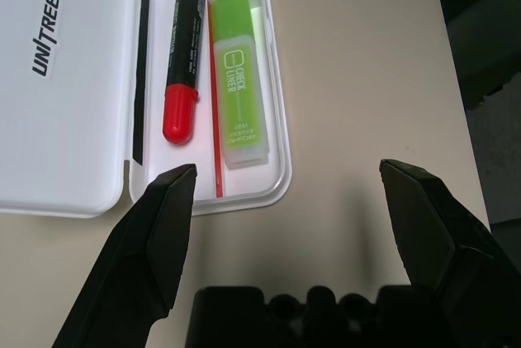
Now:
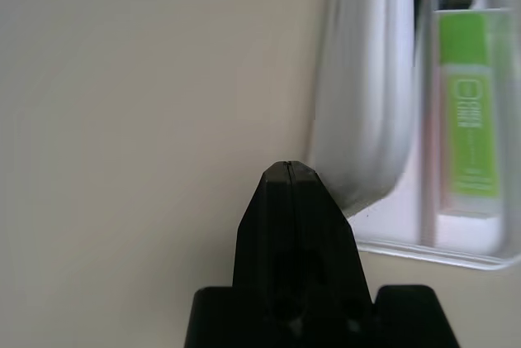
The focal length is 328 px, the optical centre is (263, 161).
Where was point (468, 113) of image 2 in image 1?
[235, 79]
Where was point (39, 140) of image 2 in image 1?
out of view
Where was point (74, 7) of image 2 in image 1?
out of view
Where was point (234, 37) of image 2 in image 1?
hidden
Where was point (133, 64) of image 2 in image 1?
out of view
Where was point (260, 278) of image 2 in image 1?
on the gripper
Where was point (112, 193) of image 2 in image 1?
out of view
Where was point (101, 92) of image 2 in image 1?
out of view
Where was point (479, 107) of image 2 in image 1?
[242, 71]
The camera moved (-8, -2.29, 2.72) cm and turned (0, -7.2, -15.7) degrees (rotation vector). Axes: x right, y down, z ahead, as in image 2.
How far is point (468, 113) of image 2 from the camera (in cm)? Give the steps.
In image 1: (235, 79)
Lens distortion: small
Without the rotation = (235, 79) rotated by (0, 7.2, 15.7) degrees = (299, 80)
Parallax in x = 299 − 468 = -169 px
Pixels from centre = 299 − 263 = 36 px
Depth = (focal length × move right − pixels from centre × move ahead) / parallax = (328 × (-8) − 36 × 2.72) / (-169) = (-2624 − 97.92) / (-169) = -2721.92 / (-169) = 16.1 cm
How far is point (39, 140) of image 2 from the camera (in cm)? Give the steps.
In image 1: out of view, so can't triangulate
Depth by eye ≈ 22.2 cm
